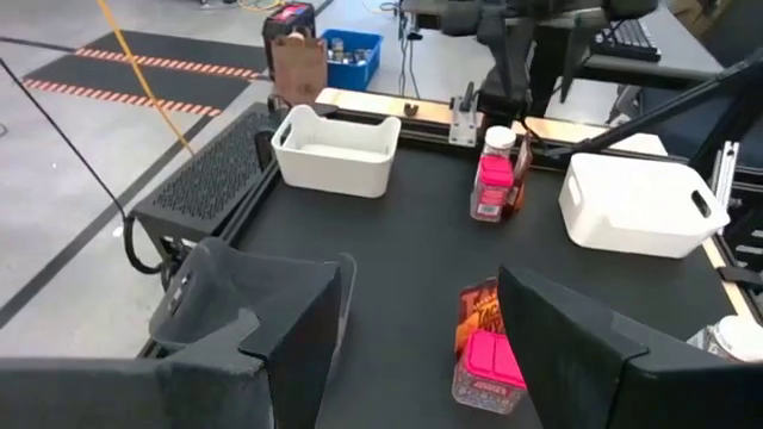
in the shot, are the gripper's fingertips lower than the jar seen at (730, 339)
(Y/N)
N

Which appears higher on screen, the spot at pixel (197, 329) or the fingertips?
the fingertips

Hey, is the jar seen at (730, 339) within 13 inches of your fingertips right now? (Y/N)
N

